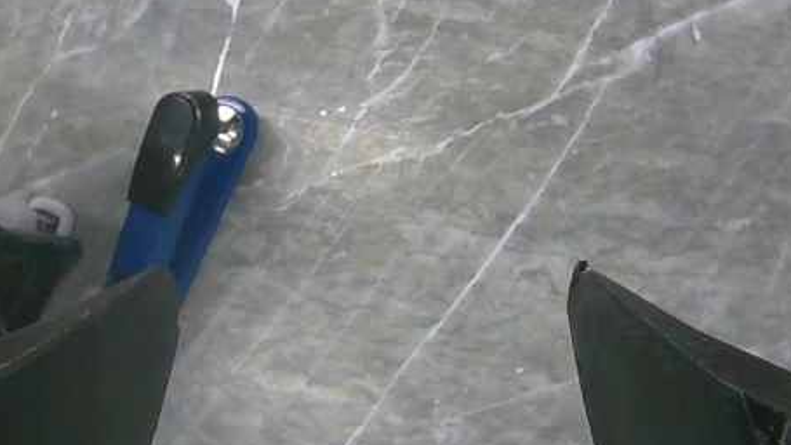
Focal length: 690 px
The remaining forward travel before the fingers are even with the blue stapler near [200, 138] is 0.16 meters.
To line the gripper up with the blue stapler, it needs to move 0.10 meters to the left.
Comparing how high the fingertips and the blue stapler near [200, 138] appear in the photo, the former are lower.
